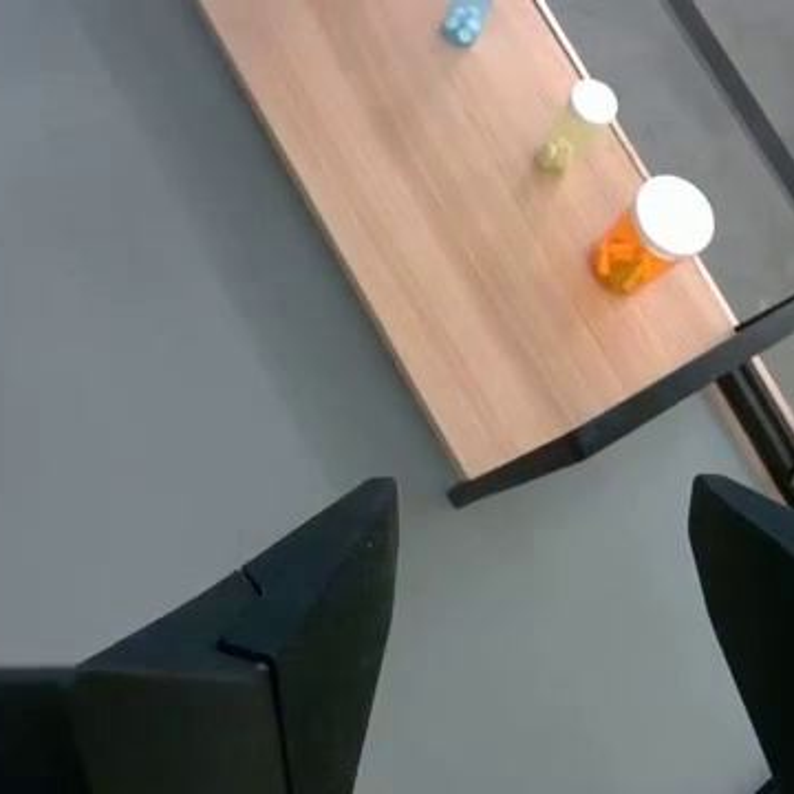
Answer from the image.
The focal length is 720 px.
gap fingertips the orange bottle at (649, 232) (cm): 27.9
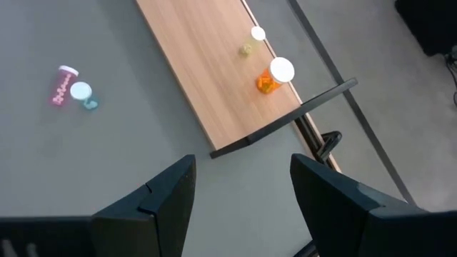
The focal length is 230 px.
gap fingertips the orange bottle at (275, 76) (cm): 29.2
